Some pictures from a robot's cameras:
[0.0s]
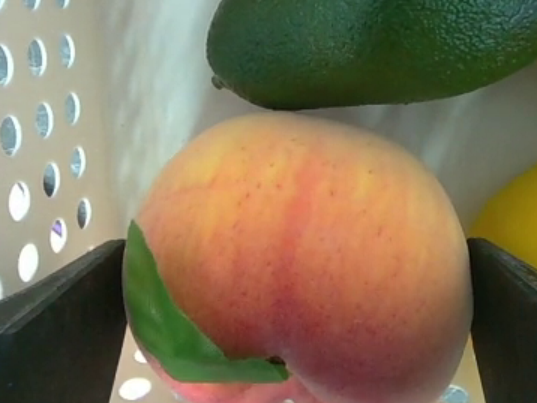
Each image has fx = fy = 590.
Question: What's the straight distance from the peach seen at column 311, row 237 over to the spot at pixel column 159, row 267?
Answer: 3.1 centimetres

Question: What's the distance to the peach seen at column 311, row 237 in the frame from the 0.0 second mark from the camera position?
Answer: 11.2 centimetres

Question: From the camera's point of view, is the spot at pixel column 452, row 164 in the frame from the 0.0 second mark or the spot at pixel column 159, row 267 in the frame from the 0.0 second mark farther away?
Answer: The spot at pixel column 452, row 164 in the frame from the 0.0 second mark

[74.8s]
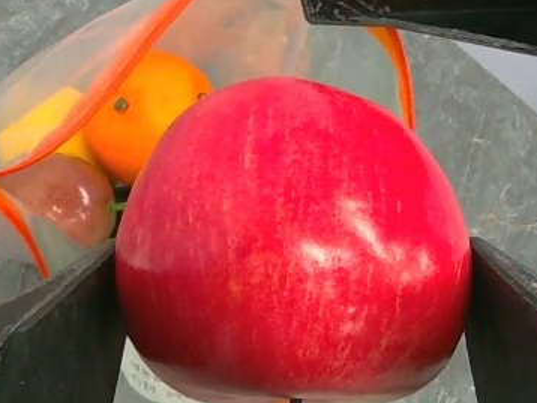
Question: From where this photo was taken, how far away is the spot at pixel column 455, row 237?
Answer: 11.6 centimetres

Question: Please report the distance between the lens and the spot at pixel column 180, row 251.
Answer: 10.6 centimetres

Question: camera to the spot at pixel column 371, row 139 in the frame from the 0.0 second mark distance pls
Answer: 12.8 centimetres

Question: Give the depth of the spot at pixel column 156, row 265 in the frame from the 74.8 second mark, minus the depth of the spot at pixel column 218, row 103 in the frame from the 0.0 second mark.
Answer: -6.6 centimetres

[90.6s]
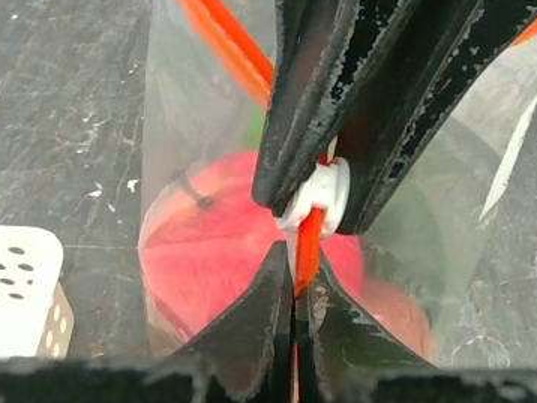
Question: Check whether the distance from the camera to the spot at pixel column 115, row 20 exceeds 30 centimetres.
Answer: Yes

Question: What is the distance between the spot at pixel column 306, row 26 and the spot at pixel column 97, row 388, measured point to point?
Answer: 7.7 centimetres

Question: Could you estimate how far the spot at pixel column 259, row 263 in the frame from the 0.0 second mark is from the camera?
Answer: 11.2 centimetres

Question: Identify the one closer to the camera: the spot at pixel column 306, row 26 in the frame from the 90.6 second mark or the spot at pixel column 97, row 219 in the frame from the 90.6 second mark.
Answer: The spot at pixel column 306, row 26 in the frame from the 90.6 second mark

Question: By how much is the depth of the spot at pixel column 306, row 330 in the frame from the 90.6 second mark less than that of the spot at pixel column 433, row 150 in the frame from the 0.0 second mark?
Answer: 8.7 centimetres

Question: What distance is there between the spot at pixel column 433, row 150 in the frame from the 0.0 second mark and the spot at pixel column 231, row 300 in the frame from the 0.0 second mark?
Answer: 9.2 centimetres

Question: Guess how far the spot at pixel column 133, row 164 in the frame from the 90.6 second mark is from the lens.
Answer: 42.4 centimetres

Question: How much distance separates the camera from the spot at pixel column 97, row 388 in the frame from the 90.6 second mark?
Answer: 3.4 centimetres

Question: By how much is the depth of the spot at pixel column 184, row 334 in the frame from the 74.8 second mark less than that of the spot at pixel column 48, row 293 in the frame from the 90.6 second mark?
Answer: 16.7 centimetres

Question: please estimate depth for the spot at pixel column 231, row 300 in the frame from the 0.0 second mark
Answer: 11.3 centimetres

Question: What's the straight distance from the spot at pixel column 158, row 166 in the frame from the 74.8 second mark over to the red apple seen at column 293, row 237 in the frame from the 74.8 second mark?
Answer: 3.4 centimetres

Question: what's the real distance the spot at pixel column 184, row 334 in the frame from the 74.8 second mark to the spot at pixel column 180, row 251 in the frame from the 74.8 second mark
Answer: 1.5 centimetres

